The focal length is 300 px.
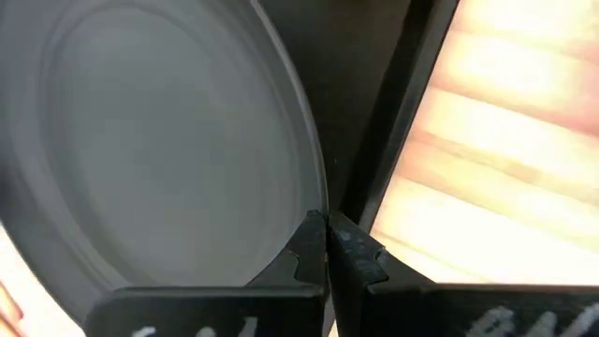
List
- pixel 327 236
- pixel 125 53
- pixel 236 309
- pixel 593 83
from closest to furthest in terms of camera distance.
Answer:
1. pixel 236 309
2. pixel 327 236
3. pixel 593 83
4. pixel 125 53

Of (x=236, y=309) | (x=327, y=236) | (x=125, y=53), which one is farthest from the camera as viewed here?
(x=125, y=53)

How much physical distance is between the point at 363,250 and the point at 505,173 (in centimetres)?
12.3

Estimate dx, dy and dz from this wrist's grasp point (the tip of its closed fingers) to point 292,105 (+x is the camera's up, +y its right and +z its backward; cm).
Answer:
(4.7, -1.3, -2.6)

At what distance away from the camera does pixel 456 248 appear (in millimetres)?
168

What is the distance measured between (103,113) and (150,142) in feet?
0.123

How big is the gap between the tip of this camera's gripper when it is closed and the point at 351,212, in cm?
6.9

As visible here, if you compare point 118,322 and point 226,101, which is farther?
point 226,101

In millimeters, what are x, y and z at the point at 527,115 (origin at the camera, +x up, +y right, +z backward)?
(27, 113, -147)

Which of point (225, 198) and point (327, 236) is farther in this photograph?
point (225, 198)

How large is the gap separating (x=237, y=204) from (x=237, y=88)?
58 millimetres

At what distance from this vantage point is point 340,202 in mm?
176

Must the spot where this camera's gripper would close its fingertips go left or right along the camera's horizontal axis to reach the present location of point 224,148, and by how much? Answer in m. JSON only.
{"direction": "left", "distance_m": 0.048}

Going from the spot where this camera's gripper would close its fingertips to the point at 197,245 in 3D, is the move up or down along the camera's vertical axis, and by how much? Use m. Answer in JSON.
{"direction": "down", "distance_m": 0.025}

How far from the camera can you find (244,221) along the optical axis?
6.17 inches

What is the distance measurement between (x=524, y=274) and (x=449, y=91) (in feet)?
0.342

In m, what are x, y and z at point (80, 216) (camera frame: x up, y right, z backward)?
(-0.032, -0.148, -0.202)

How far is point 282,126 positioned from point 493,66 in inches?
4.30

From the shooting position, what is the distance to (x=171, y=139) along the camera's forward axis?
16.4cm

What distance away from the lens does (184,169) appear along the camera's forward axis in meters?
0.166

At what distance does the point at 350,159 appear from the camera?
17.0 cm

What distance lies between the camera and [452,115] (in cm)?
15.9

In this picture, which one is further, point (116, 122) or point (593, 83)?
point (116, 122)

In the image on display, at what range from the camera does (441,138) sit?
16.2 cm

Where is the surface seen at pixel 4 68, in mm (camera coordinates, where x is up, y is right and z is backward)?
(63, -182, -185)

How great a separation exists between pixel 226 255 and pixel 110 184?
91 millimetres

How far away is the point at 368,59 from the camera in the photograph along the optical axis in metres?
0.159
